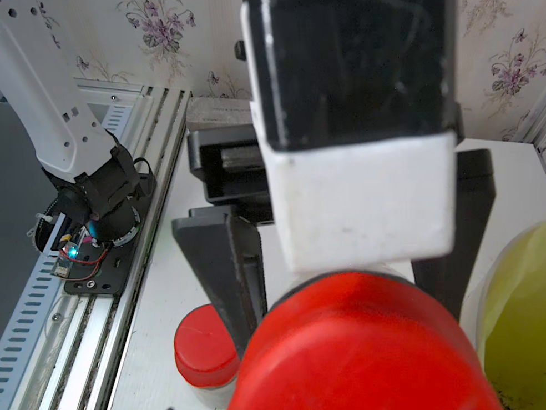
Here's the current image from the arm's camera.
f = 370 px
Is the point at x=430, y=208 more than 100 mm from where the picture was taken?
No.

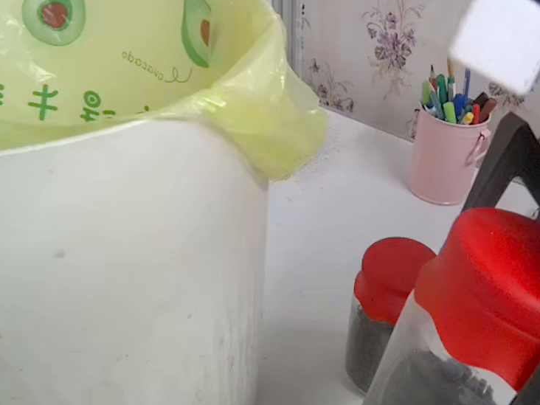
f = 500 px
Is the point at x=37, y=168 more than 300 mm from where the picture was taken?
No.

